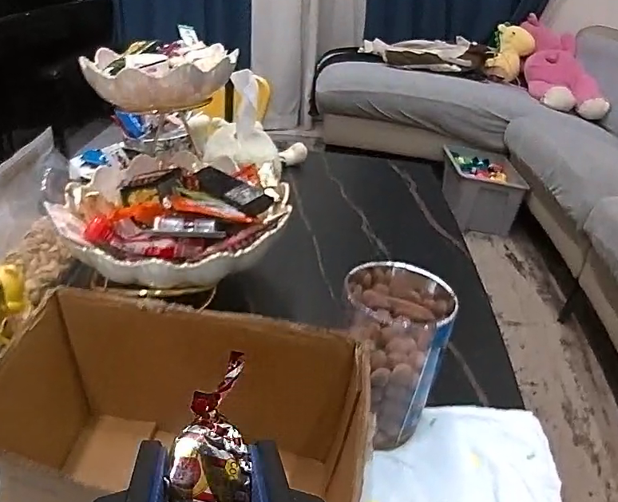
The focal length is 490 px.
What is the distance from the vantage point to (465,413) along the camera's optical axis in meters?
0.47

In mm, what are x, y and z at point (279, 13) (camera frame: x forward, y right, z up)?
(2301, -98, 1211)

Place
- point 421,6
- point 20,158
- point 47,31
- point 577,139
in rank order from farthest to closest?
point 421,6, point 47,31, point 577,139, point 20,158

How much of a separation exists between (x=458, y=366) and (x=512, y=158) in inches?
56.46

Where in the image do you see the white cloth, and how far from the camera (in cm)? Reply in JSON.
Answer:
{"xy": [480, 492], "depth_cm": 38.8}

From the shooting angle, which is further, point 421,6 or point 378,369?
point 421,6

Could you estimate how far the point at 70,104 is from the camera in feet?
6.27

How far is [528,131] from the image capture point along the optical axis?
1.61 m

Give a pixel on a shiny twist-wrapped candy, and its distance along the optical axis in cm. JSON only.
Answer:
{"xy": [208, 476], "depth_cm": 10.3}

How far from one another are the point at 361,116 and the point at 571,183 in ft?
2.81

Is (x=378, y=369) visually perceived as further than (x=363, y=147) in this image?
No

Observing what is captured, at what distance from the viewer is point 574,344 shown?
1.24 m

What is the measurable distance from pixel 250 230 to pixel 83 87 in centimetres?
192.2

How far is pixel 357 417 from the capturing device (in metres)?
0.28

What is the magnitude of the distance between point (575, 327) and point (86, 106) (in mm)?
2210

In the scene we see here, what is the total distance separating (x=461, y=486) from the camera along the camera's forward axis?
1.289 feet

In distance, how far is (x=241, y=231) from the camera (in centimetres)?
53.4

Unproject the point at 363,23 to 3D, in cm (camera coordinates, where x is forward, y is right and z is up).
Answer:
(243.3, 33.7, 121.2)

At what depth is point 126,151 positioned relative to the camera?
2.644ft
